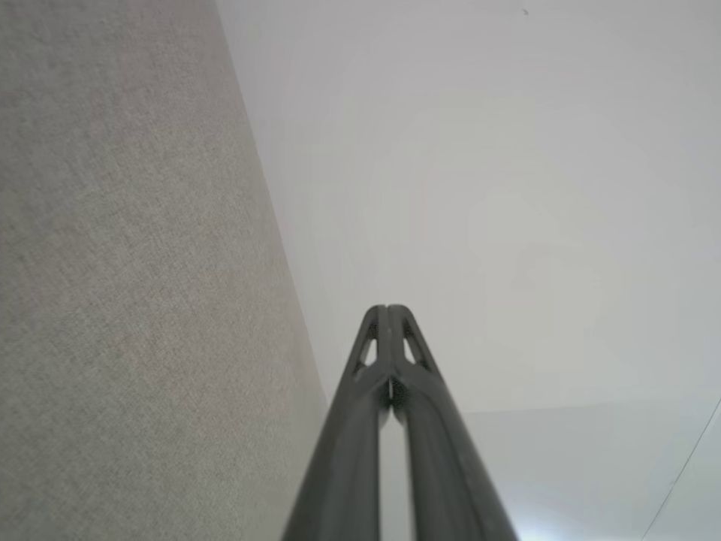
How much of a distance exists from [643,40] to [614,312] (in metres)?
0.422

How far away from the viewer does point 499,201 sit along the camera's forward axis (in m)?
0.551

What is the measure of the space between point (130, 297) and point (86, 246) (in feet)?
0.111

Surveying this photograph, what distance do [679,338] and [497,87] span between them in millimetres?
554

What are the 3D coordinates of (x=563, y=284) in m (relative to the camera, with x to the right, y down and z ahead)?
(0.344, 0.023, 0.599)

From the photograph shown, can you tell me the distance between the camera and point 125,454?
0.611 ft

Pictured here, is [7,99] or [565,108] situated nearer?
[7,99]

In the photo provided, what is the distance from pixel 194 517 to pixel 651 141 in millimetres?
632

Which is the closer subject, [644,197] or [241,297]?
[241,297]

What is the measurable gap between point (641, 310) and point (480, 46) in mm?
510

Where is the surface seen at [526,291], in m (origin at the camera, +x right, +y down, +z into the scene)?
(0.286, 0.036, 0.616)

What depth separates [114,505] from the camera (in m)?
0.180

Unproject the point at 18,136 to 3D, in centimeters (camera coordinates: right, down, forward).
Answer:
(-13.4, -5.3, 14.7)

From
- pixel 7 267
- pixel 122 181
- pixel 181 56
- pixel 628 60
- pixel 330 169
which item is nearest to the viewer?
pixel 7 267

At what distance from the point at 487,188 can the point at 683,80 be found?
27.3 cm

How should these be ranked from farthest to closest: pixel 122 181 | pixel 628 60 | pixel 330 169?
pixel 330 169
pixel 628 60
pixel 122 181

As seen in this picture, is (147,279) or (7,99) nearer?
(7,99)

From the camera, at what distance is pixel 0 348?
0.452ft

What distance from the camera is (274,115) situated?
1.770 feet

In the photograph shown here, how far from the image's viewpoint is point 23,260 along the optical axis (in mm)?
147

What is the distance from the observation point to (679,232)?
1.688 feet

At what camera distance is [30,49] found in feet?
0.500

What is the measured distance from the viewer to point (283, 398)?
36.1 centimetres
